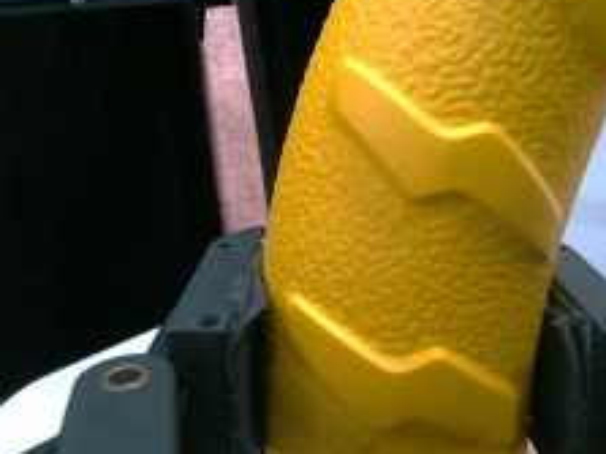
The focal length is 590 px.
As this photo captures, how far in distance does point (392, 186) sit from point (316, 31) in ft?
5.036

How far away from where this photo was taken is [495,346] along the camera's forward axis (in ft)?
0.233

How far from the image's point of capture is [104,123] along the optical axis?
1316 mm

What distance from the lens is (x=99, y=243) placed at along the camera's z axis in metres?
1.340

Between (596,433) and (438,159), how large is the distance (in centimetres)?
4.0

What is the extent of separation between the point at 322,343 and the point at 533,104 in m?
0.037

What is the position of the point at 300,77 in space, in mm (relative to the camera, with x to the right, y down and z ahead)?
(-4, -378, 1510)

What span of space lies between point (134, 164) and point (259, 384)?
136.9cm

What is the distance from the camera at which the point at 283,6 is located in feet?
4.752

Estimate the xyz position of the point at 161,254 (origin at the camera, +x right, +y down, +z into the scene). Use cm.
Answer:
(-34.2, 6.7, 146.0)

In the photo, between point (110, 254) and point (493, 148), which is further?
point (110, 254)

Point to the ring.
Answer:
(414, 243)

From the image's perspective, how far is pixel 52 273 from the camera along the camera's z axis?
1.274 m

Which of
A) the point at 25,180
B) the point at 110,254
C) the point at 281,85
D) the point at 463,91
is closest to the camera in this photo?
the point at 463,91

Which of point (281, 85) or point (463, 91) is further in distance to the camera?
point (281, 85)

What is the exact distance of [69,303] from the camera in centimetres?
130.4

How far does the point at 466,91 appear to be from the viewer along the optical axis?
64 mm

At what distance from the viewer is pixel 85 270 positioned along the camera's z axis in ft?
4.341
